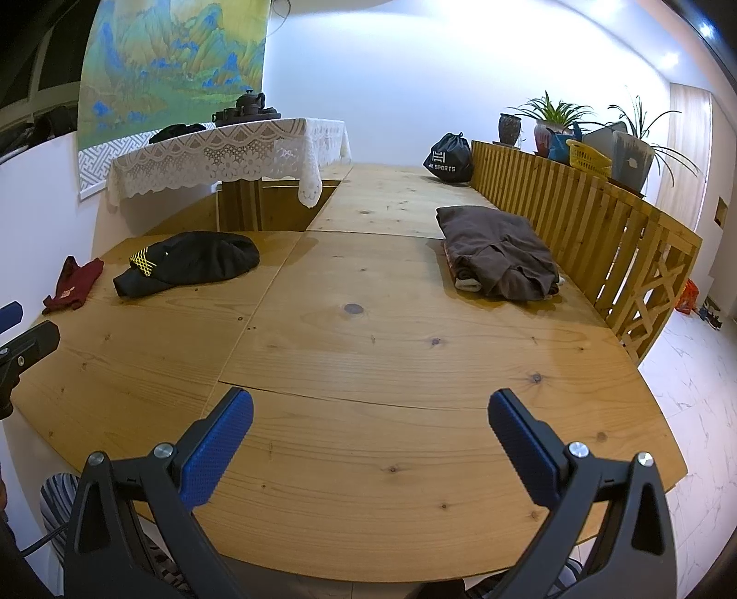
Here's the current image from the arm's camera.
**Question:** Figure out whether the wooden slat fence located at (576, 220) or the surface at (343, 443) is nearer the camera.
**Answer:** surface at (343, 443)

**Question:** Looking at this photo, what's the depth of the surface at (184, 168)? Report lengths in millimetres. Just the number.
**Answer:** 574

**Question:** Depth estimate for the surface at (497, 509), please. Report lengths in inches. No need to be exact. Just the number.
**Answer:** 8

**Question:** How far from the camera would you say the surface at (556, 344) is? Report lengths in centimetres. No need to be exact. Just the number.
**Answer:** 41

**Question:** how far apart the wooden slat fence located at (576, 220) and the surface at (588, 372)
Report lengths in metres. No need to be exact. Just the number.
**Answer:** 0.44

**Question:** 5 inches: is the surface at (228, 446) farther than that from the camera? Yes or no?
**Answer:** no

